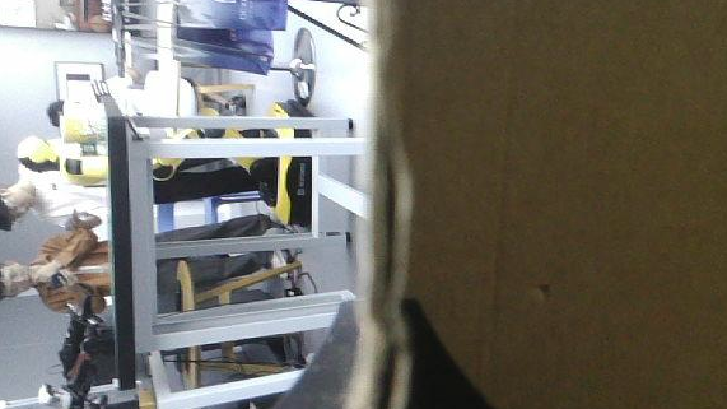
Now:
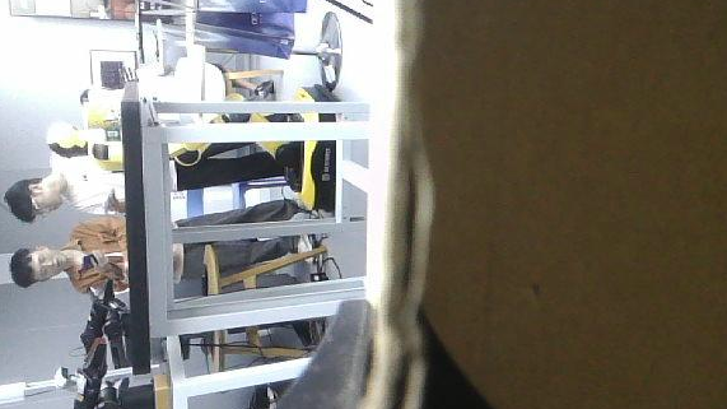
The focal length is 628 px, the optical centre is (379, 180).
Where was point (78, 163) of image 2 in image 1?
[49, 178]
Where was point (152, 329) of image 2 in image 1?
[137, 344]
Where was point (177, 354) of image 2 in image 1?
[161, 370]
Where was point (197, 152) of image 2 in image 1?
[172, 167]
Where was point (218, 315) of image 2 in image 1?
[199, 330]
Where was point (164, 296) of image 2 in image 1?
[149, 310]
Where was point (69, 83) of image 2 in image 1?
[34, 95]
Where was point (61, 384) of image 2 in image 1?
[46, 400]
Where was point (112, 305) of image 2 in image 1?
[91, 321]
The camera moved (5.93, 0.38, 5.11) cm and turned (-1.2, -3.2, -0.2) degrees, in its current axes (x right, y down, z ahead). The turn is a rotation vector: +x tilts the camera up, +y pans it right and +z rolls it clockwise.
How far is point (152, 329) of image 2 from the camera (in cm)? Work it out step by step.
Same point in image 1: (137, 344)
Lens distortion: small
With the camera's turn undone = (137, 344) rotated by (1.2, 3.2, 0.2) degrees = (177, 326)
Disparity in x = 177 - 152 = 25 px
Pixels from centre = 177 - 379 = -202 px
Depth = (focal length * move right - pixels from centre * move ahead) / disparity = (628 * 5.93 - (-202) * 5.11) / 25 = (3724.04 - (-1032.22)) / 25 = 4756.26 / 25 = 190.3 cm
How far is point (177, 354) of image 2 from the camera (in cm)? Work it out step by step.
Same point in image 1: (161, 370)
Lens distortion: small
With the camera's turn undone = (161, 370) rotated by (1.2, 3.2, 0.2) degrees = (200, 352)
Disparity in x = 200 - 177 = 23 px
Pixels from centre = 200 - 379 = -179 px
Depth = (focal length * move right - pixels from centre * move ahead) / disparity = (628 * 5.93 - (-179) * 5.11) / 23 = (3724.04 - (-914.69)) / 23 = 4638.73 / 23 = 201.7 cm
